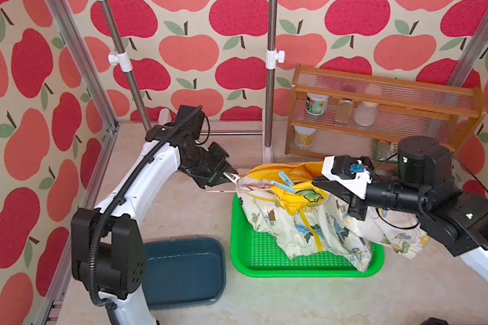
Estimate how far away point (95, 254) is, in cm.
43.8
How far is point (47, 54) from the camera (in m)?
0.91
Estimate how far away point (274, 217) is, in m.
0.88
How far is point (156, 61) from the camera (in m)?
1.08
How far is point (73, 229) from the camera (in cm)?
47.9
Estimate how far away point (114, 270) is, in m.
0.48
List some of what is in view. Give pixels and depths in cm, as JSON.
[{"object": "white plastic bottle", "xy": [365, 112], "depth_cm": 100.4}, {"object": "small glass jar", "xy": [344, 104], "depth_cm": 97.0}]
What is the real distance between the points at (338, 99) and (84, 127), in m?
0.81
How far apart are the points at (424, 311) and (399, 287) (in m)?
0.07
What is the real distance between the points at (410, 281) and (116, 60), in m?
0.93
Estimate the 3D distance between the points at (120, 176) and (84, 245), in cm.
63.8
